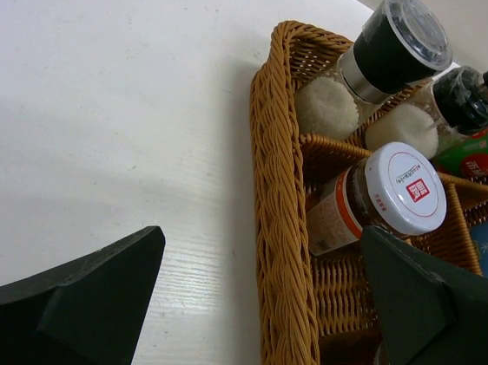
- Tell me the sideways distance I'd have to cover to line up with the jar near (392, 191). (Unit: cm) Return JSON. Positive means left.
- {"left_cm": -7.7}
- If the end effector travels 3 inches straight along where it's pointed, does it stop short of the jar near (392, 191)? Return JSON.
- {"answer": false}
